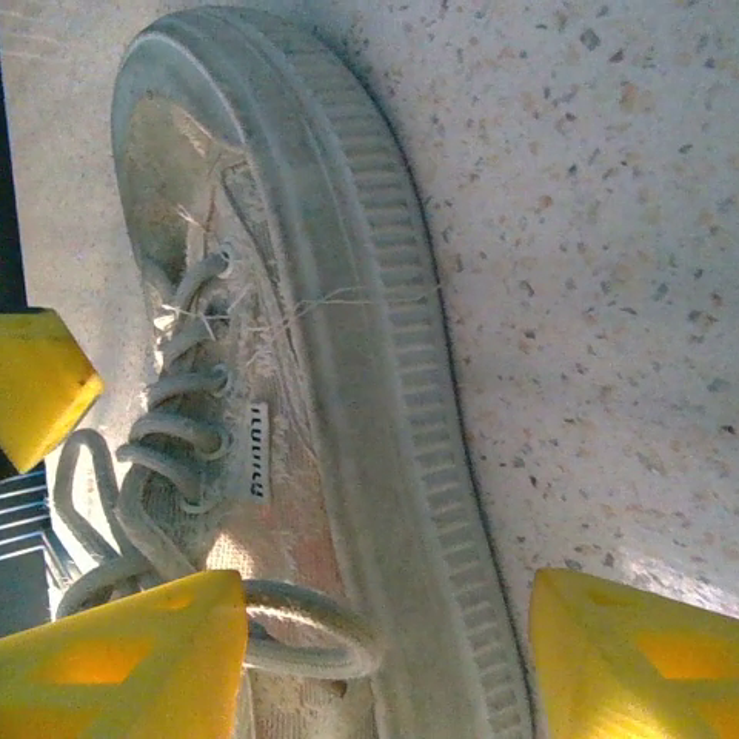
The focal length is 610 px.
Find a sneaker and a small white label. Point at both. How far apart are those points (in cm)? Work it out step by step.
Sneaker: pixel (294, 447), depth ≈ 13.7 cm
Small white label: pixel (257, 419), depth ≈ 14.2 cm
Offset across the image ≈ 1.1 cm
Depth offset = 14.2 − 13.7 = 0.5 cm
Distance = √(offset across the image² + depth offset²) = √(1.1² + 0.5²) = 1.2 cm
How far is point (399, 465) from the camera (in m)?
0.143
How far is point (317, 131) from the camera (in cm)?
15.2
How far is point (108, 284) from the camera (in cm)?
38.5
